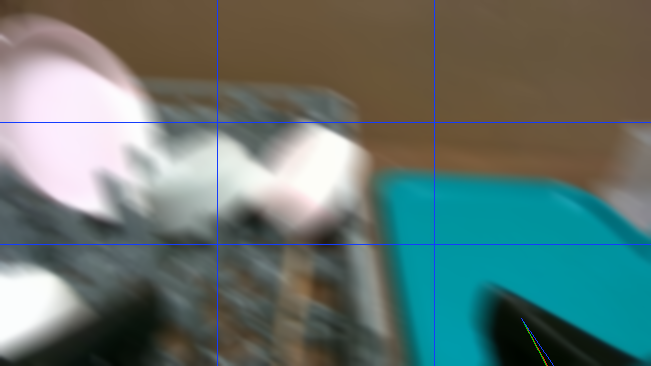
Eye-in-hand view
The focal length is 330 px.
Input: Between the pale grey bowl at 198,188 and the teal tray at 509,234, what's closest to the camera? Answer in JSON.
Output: {"estimate": "pale grey bowl"}
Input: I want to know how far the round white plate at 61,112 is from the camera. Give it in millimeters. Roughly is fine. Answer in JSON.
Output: {"estimate_mm": 304}
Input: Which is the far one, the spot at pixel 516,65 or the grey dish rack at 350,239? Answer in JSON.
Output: {"estimate": "spot at pixel 516,65"}
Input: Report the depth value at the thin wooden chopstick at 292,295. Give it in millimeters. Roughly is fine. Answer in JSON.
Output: {"estimate_mm": 259}
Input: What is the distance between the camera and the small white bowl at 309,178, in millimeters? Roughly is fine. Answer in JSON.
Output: {"estimate_mm": 265}
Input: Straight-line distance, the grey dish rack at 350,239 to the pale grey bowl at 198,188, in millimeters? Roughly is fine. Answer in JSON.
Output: {"estimate_mm": 129}
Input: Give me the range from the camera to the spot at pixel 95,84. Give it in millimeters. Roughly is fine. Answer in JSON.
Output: {"estimate_mm": 345}
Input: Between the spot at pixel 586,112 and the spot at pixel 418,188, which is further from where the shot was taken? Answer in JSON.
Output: {"estimate": "spot at pixel 586,112"}
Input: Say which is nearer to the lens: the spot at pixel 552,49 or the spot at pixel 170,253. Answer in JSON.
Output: {"estimate": "spot at pixel 170,253"}
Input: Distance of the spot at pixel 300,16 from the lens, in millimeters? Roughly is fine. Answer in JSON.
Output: {"estimate_mm": 514}
